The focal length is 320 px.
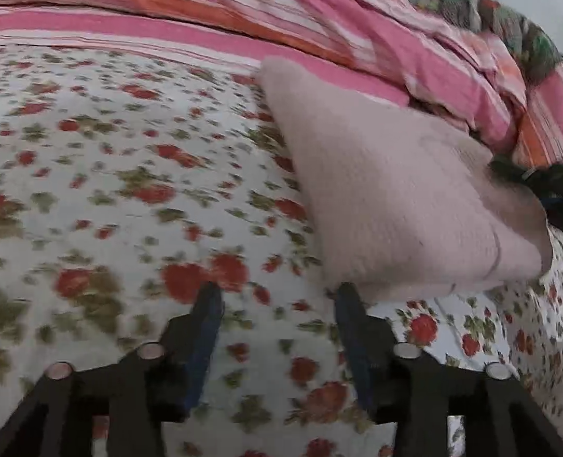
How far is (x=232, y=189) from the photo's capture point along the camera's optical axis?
19.4 centimetres

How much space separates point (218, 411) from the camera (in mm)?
110

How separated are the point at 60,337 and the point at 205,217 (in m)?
0.098

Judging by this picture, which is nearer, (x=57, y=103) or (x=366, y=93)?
(x=57, y=103)

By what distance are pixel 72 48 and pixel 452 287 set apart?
1.412ft

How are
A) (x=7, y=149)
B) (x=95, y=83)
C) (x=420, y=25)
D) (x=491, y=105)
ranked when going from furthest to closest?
(x=491, y=105) > (x=420, y=25) > (x=95, y=83) > (x=7, y=149)

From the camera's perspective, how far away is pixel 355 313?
0.324 feet

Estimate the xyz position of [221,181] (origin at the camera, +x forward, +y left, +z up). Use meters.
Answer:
(0.197, 0.037, 0.029)

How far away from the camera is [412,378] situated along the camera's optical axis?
0.222 feet

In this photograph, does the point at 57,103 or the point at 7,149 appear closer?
the point at 7,149

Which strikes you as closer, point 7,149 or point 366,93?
point 7,149

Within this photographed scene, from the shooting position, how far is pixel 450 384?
6.9 centimetres

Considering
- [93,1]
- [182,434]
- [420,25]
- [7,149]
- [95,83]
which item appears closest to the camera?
[182,434]

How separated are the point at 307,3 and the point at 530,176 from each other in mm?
357

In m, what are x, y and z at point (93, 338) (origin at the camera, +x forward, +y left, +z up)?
(0.108, 0.075, -0.046)

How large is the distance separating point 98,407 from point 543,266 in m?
0.272

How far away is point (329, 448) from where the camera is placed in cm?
11.5

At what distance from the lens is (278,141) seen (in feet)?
0.883

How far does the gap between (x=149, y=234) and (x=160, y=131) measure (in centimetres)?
10.3

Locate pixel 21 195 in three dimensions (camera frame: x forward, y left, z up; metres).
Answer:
(0.129, 0.140, 0.015)

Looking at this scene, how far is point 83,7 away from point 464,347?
0.583 metres

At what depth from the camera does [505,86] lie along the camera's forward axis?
0.481 meters

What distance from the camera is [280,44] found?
416mm
